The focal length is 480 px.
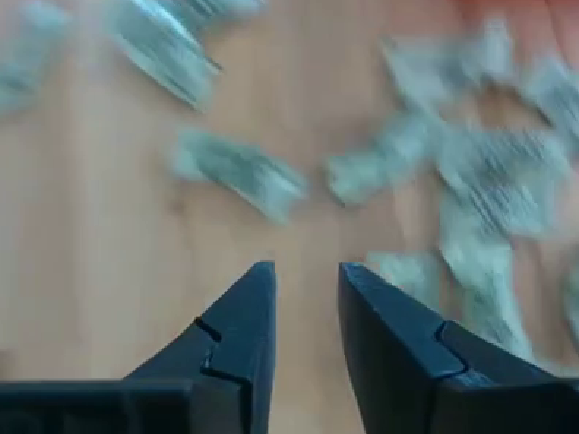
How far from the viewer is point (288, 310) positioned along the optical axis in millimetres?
191

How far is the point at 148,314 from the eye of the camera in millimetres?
189

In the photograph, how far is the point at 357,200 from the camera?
0.655ft

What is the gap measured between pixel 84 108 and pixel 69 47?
31 millimetres

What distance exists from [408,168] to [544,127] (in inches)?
2.53

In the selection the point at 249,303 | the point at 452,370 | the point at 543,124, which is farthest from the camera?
the point at 543,124

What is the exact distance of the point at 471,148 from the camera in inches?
7.73

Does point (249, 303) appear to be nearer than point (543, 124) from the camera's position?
Yes

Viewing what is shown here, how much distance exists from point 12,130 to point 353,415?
0.18m

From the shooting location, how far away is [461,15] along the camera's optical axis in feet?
0.71

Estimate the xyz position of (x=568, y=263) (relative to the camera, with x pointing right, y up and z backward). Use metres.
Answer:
(0.114, -0.019, -0.199)

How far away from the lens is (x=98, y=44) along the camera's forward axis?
0.21 m

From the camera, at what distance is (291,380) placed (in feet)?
0.61

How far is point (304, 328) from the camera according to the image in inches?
7.50

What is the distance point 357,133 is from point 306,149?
0.02m

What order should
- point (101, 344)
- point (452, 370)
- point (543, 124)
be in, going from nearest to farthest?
1. point (452, 370)
2. point (101, 344)
3. point (543, 124)

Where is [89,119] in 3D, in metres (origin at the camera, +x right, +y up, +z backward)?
(-0.086, 0.042, -0.202)

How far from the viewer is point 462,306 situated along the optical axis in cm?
19.1

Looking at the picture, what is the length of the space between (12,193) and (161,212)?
0.06 m

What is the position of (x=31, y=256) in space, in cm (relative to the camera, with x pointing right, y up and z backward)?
(-10.6, -1.6, -19.1)

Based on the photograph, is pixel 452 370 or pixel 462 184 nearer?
pixel 452 370

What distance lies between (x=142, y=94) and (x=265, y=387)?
16.1 cm
